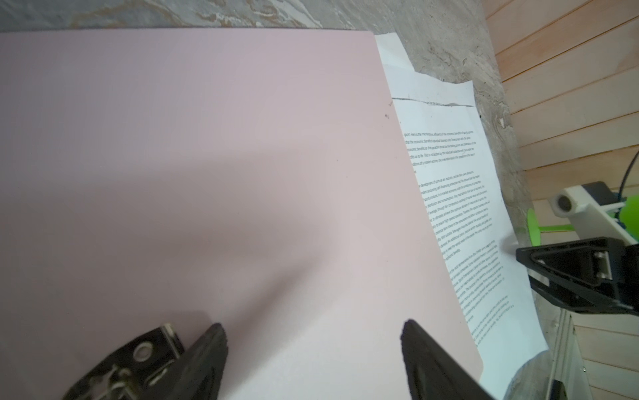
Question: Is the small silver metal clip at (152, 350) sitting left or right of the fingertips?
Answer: left

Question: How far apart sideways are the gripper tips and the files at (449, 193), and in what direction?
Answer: right 14.8 centimetres

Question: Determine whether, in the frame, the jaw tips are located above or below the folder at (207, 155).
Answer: below

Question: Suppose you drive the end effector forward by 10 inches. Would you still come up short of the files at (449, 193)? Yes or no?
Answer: no

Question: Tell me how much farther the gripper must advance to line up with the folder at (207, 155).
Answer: ~4.3 centimetres

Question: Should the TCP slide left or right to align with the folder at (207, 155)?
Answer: left

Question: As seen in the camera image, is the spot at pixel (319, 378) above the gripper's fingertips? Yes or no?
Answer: no

